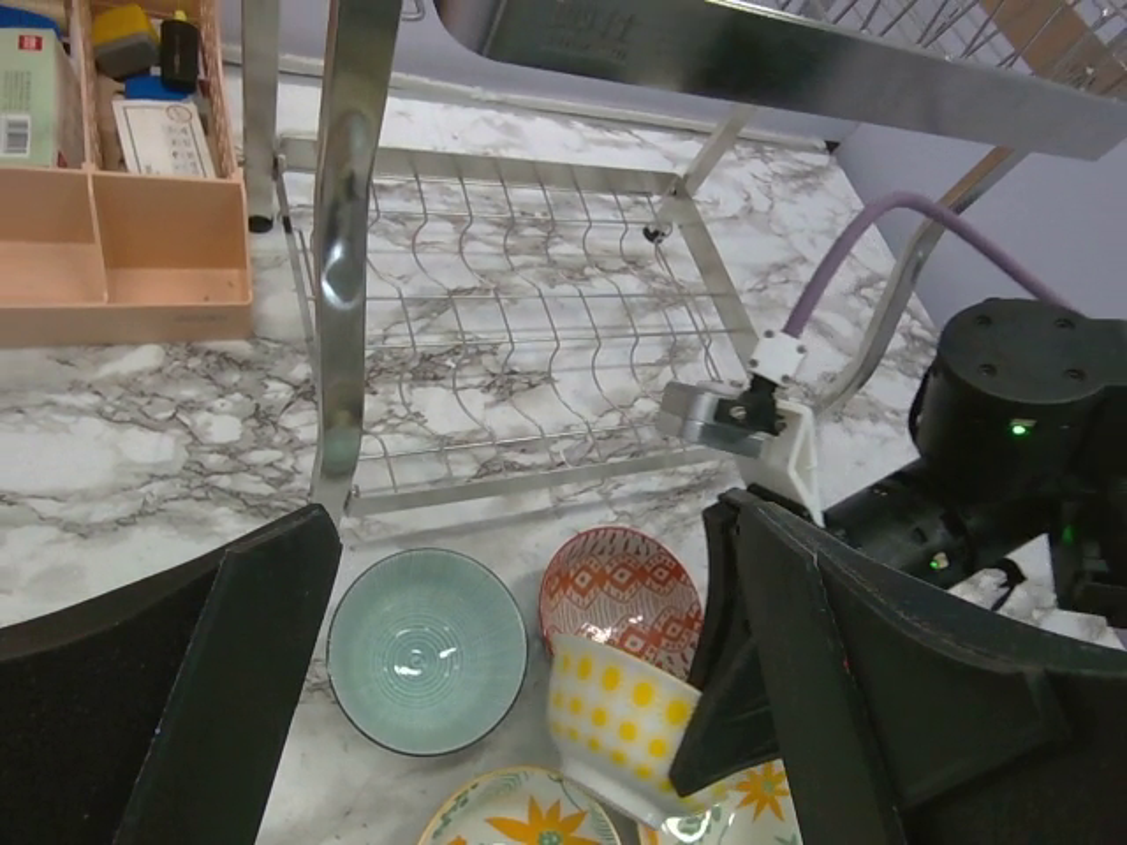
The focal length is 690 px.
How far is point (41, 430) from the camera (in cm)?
41.0
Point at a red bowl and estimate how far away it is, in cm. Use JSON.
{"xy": [617, 590], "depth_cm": 49.7}
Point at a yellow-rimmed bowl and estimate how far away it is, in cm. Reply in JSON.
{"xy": [620, 713], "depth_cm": 30.7}
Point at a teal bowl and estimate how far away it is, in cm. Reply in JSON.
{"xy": [428, 643], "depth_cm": 42.9}
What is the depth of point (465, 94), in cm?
71.8
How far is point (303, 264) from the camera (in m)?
0.536
